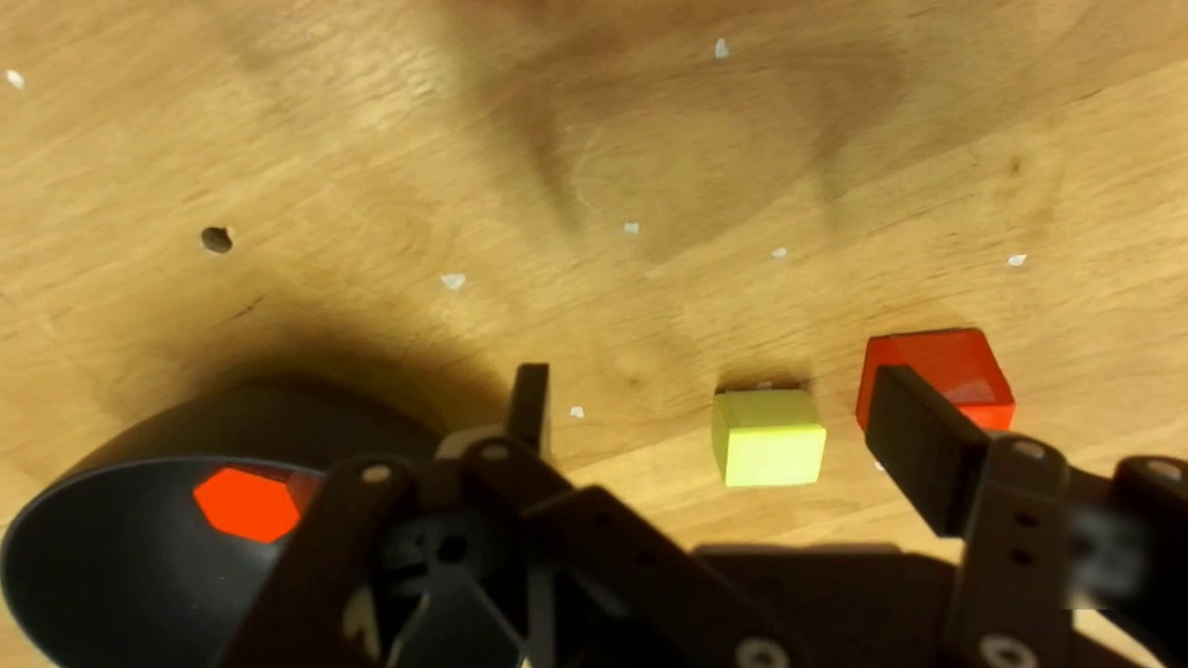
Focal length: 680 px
Is the yellow-green block near (x=768, y=432) more than 2 centimeters wide, edge to edge?
yes
Based on this photo, what's the distance between the red block near (x=950, y=358) and the yellow-green block near (x=768, y=432), in centimeters?
7.0 centimeters
Report the depth value at the yellow-green block near (x=768, y=432). In centimeters, please.
24.0 centimeters
Camera-to-red block near (x=950, y=358) range, in centimeters?
24.1 centimeters
